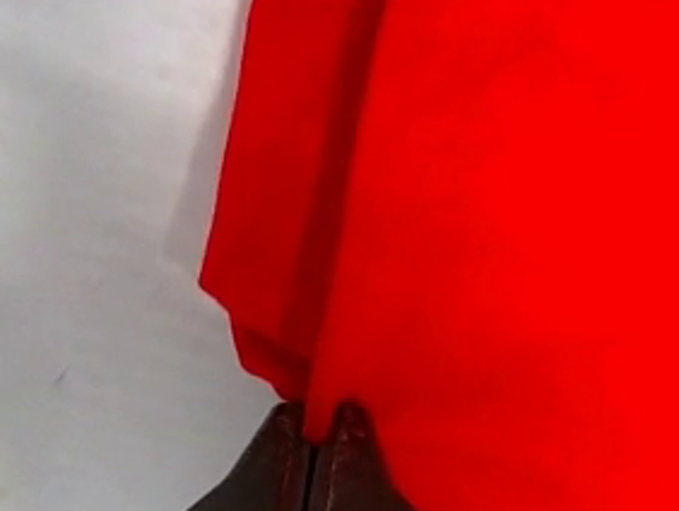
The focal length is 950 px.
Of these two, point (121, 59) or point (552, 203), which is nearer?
point (121, 59)

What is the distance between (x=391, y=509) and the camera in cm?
9.7

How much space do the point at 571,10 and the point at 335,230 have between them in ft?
0.144

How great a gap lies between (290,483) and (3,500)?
0.231 feet

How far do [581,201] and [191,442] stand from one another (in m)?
0.072

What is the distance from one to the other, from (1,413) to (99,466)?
0.018 m

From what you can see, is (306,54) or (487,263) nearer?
(306,54)

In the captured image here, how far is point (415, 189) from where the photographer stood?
137mm

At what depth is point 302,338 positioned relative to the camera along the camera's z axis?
0.144 metres

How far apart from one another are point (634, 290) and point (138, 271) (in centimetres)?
7.9

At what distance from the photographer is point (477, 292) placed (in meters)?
0.148

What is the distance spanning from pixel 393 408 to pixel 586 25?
67 mm

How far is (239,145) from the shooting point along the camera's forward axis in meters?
0.128

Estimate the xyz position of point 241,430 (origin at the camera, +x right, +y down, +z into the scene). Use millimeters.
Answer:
(-16, 28, 153)

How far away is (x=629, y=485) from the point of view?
0.574 feet

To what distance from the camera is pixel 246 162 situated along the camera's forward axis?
12.9cm

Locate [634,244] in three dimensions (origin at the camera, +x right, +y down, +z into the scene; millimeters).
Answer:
(46, -2, 148)

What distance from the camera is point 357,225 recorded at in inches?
5.42

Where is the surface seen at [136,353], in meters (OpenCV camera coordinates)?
(-0.031, 0.015, 0.142)

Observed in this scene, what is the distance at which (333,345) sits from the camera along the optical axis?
0.146m
